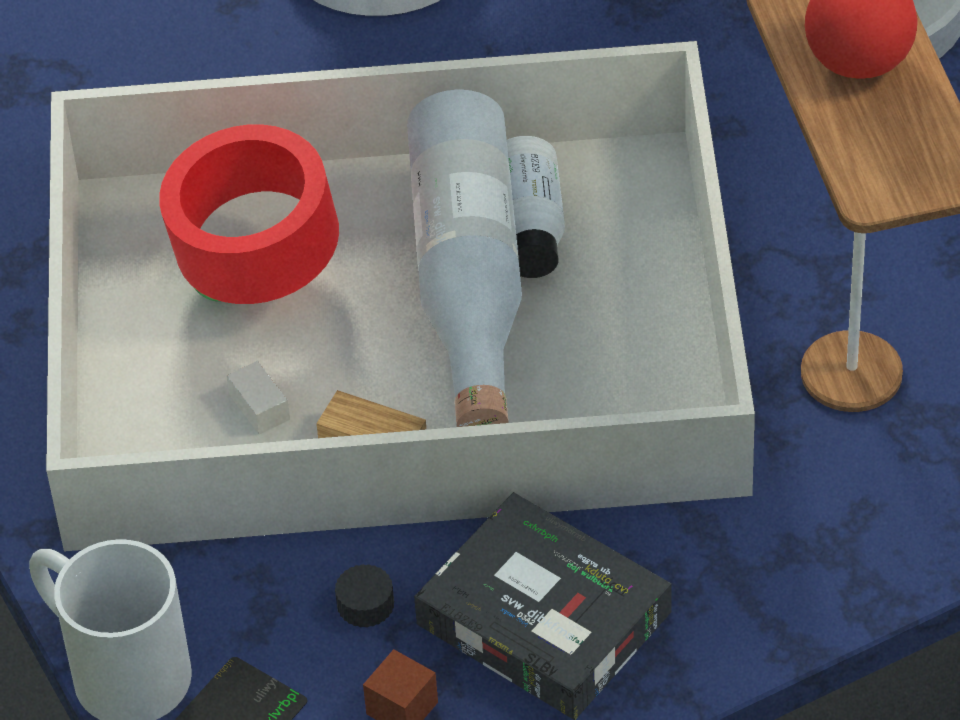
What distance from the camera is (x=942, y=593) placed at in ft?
6.564

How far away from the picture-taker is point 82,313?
7.088 ft

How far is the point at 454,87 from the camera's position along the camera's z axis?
7.198 ft

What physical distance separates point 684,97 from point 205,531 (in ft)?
1.398

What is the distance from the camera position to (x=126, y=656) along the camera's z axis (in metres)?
1.916

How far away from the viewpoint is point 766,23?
1954mm

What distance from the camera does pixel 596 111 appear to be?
2.219m

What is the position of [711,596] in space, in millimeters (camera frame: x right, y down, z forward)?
(131, 134, 2006)

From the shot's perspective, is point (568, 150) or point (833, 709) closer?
point (568, 150)

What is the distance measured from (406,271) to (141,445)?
0.668 ft

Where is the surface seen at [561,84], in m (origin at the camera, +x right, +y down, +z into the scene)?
(0.051, -0.171, 2.199)

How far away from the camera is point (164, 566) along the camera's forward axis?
1934 millimetres

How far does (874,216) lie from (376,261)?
16.52 inches

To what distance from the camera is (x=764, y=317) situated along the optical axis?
2.140m

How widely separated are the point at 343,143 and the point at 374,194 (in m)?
0.040

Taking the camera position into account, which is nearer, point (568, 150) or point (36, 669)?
point (568, 150)

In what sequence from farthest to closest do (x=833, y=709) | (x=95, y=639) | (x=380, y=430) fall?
(x=833, y=709), (x=380, y=430), (x=95, y=639)

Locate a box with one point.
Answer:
[543, 605]

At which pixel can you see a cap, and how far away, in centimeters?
[364,595], 199.7 centimeters
